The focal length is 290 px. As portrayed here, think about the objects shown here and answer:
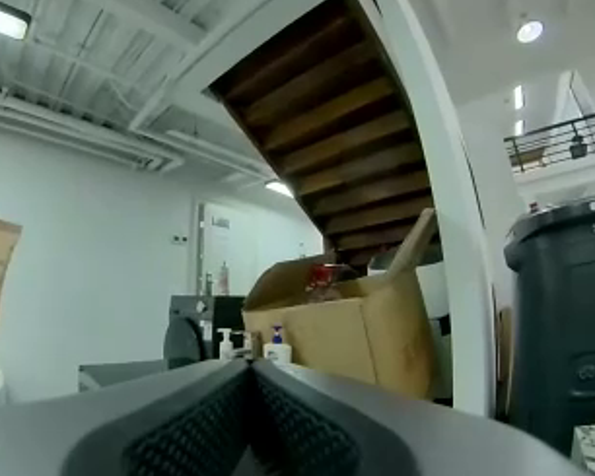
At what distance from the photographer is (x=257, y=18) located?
55.27 inches

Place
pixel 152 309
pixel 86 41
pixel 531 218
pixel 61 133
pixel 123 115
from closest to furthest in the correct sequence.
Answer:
pixel 531 218
pixel 86 41
pixel 61 133
pixel 123 115
pixel 152 309

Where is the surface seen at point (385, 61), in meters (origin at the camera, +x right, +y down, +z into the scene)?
(0.578, -1.090, 1.647)

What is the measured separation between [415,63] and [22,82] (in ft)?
9.512

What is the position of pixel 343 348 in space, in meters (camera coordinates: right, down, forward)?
(0.131, 0.309, 0.804)

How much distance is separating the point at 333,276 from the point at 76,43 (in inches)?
91.19

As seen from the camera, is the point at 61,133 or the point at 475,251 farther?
the point at 61,133

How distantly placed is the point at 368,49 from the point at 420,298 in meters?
1.492

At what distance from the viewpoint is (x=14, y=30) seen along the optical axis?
95.0 centimetres

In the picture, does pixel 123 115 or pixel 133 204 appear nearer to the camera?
pixel 123 115

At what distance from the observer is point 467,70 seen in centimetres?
414.7

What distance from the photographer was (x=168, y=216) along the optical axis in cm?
304.1

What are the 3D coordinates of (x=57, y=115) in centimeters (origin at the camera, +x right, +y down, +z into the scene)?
(-194.6, -99.8, 181.4)

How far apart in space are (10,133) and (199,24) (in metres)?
1.990

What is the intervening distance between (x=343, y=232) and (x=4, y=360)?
320.1cm

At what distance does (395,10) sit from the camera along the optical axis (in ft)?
3.496

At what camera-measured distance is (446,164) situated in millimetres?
921

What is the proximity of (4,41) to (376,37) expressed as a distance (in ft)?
8.646

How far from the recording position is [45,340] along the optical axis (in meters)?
1.868

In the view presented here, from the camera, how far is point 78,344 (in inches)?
82.43

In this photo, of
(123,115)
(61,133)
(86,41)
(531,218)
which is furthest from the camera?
(123,115)

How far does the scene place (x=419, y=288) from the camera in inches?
45.27

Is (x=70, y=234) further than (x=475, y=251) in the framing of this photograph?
Yes
